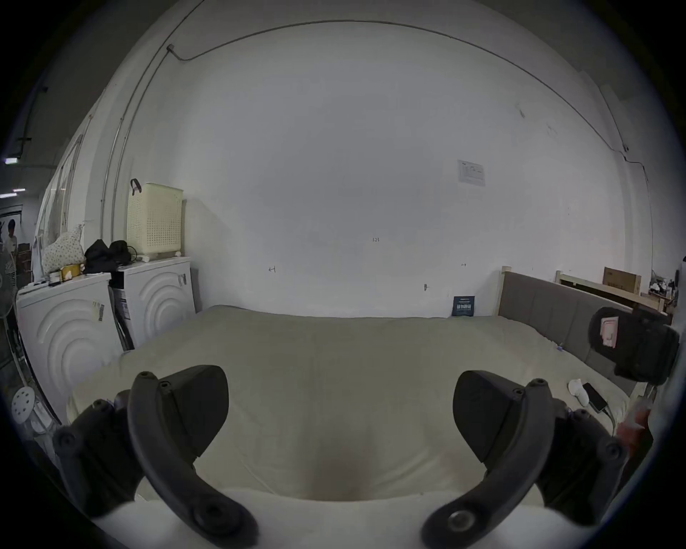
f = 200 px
what is distance of the spot at pixel x=374, y=210 to the camera
Report lengths in metres. Round it.
=> That's 1.17 metres.
How big is the depth gap between the spot at pixel x=436, y=255 and the spot at pixel x=212, y=327? Report lengths in metres. Round it.
=> Just about 0.32 metres.
How far apart are the spot at pixel x=387, y=393 and the spot at pixel x=244, y=363 in real space, point to point? Report lengths in metres. Round it.
=> That's roughly 0.50 metres.
Depth to the spot at pixel x=244, y=363, please. Report lengths in metres. Round it.
=> Somewhere near 0.64 metres.
What's farther from the viewpoint: the spot at pixel x=387, y=393 or the spot at pixel x=304, y=146?
=> I think the spot at pixel x=304, y=146.
Say the depth of the spot at pixel x=418, y=369. Report lengths in metres. Round it.
=> Somewhere near 0.65 metres.
